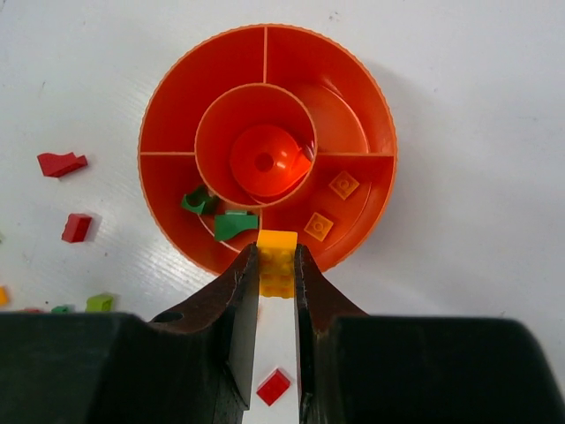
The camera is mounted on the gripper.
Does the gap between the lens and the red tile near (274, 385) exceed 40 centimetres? No.
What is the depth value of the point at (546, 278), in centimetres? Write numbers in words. Twenty-seven centimetres.
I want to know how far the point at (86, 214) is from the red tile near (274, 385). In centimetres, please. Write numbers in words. Twenty-two centimetres.
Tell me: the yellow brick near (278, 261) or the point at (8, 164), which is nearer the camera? The yellow brick near (278, 261).
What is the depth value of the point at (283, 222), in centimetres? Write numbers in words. Twenty-five centimetres.
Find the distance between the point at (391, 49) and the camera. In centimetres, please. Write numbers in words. Twenty-eight centimetres.
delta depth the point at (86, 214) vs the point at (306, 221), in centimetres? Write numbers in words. Five centimetres.
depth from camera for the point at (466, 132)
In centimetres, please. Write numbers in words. Twenty-eight centimetres.
